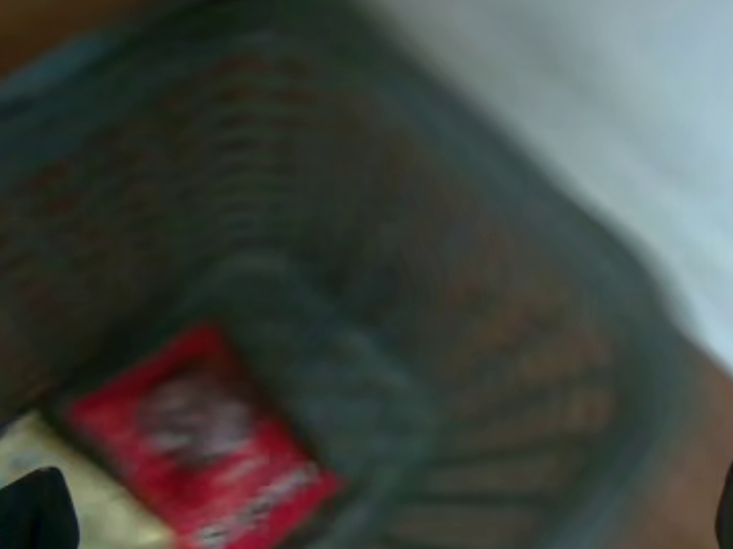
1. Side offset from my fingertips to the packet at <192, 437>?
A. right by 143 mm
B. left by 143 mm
B. left by 143 mm
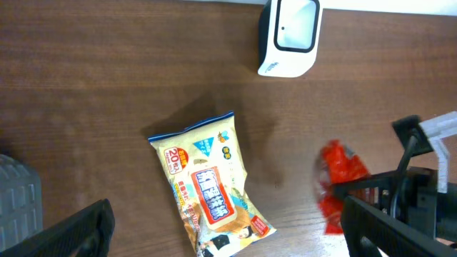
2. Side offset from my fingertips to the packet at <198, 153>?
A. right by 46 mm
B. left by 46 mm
B. left by 46 mm
